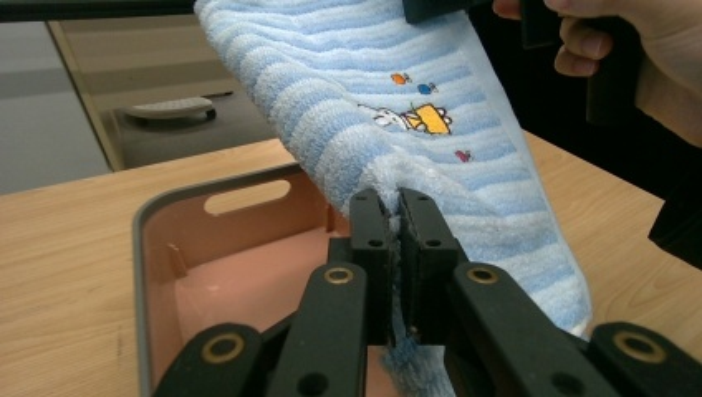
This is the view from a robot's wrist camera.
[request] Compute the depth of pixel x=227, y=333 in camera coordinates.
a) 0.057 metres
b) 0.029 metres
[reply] a) 0.057 metres
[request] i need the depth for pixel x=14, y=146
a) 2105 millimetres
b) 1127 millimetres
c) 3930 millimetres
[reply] b) 1127 millimetres
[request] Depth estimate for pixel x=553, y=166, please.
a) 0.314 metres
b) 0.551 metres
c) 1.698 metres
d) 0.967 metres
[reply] b) 0.551 metres
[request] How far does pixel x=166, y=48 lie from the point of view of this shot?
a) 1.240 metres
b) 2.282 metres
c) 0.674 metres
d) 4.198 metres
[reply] a) 1.240 metres
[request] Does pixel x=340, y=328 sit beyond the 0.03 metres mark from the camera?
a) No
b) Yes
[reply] b) Yes
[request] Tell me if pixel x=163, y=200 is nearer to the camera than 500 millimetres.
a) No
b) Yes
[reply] b) Yes
